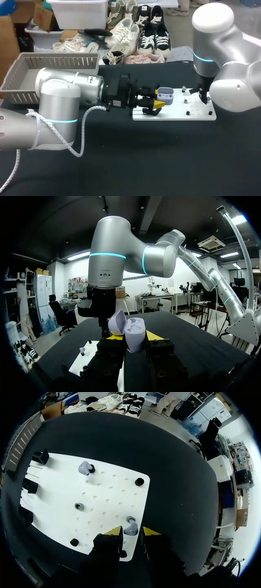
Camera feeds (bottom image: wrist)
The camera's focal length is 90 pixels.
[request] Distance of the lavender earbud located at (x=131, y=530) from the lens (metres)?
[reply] 0.097 metres
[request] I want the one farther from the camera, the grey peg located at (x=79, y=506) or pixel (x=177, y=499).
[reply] pixel (x=177, y=499)
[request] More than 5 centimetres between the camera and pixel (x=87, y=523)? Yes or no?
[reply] yes
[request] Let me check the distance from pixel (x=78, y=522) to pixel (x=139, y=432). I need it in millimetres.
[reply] 226 millimetres
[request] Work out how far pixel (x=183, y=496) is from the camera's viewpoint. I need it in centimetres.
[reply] 17.5 centimetres
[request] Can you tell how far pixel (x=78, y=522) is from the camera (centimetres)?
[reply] 10.9 centimetres
